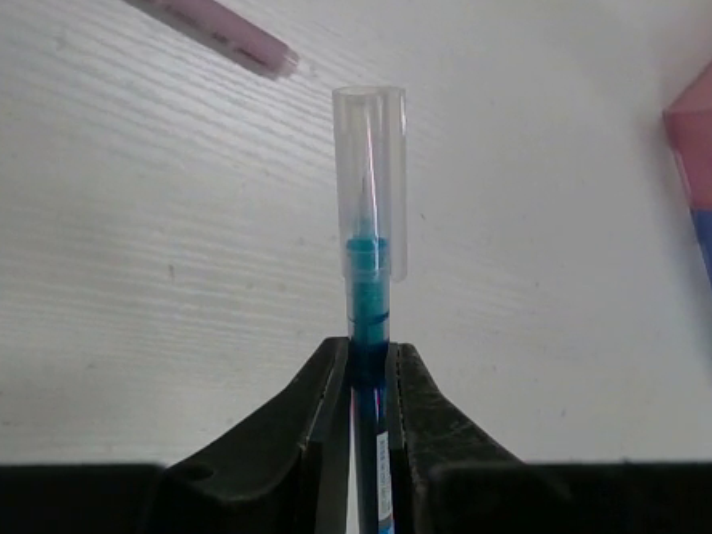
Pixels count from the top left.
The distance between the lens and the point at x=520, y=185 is 31 cm.
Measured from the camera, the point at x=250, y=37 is 23 cm away.
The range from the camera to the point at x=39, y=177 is 20 cm.
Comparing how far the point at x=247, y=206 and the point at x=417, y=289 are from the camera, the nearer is the point at x=247, y=206.
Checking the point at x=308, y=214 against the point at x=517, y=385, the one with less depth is the point at x=308, y=214.
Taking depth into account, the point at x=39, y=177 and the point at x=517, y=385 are 24 cm apart.
